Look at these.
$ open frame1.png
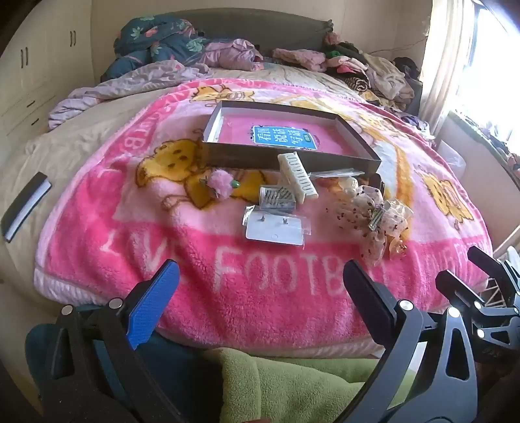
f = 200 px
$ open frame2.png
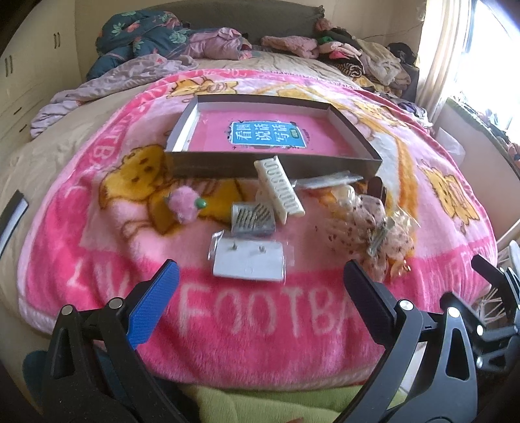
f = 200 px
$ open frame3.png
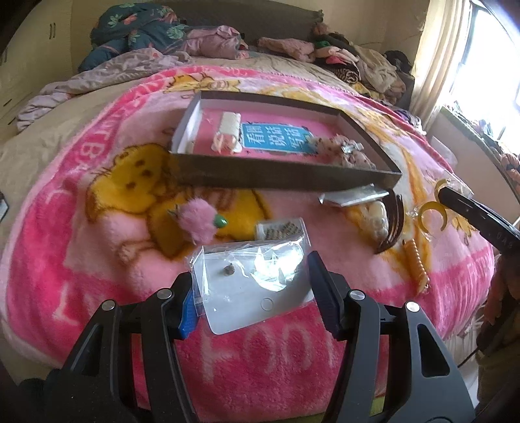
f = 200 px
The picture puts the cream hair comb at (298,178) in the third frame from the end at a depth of 0.254 m.
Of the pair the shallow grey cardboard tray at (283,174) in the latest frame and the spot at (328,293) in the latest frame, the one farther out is the shallow grey cardboard tray at (283,174) in the latest frame.
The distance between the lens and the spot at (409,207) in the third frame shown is 0.256 m.
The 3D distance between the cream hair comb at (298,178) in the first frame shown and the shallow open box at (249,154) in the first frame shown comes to 0.079 m.
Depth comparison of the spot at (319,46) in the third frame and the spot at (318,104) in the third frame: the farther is the spot at (319,46) in the third frame.
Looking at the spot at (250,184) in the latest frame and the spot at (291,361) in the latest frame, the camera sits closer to the spot at (291,361) in the latest frame.
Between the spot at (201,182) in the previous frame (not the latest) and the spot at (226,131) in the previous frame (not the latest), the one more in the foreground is the spot at (201,182) in the previous frame (not the latest).
